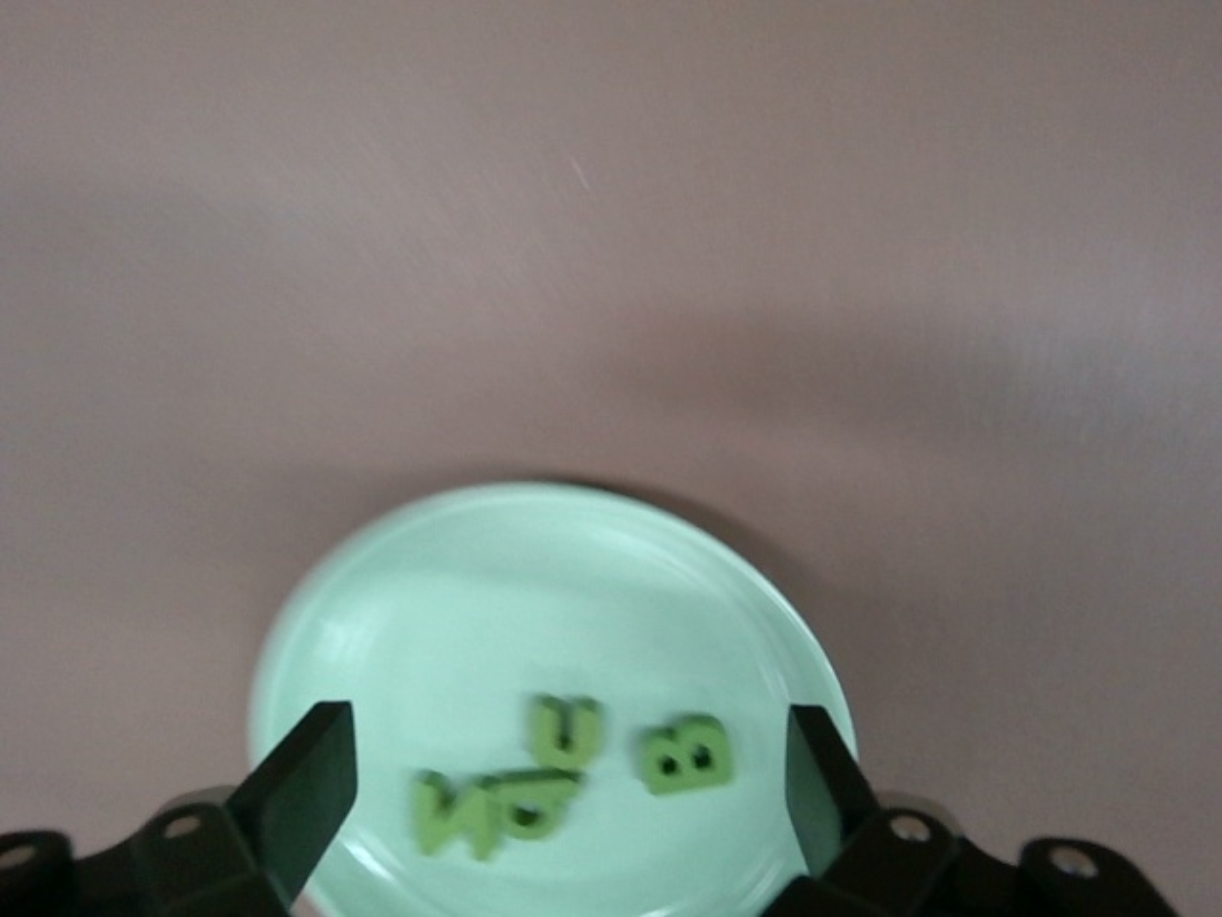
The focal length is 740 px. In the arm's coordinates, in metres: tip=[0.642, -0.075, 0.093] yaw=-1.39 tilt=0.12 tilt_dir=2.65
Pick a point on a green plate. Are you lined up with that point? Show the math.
Green plate: at (382, 595)
Where the gripper would land: (605, 603)
Error right in the image: about -0.077 m
Error up in the image: about 0.004 m
Image right, in the arm's axes = (cos(yaw), sin(yaw)) = (cos(-1.39), sin(-1.39)) = (0.180, -0.984)
Image up, in the arm's axes = (-sin(yaw), cos(yaw)) = (0.984, 0.180)
Move = error right * image right + error up * image up = -0.077 * (0.180, -0.984) + 0.004 * (0.984, 0.180) = (-0.010, 0.076) m
New position = tip + move = (0.642, -0.075) + (-0.010, 0.076) = (0.632, 0.001) m
Distance to move = sqrt((-0.010)^2 + 0.076^2) = 0.077 m
Lined up (within 0.02 m)? 0.077 >= 0.02, so no
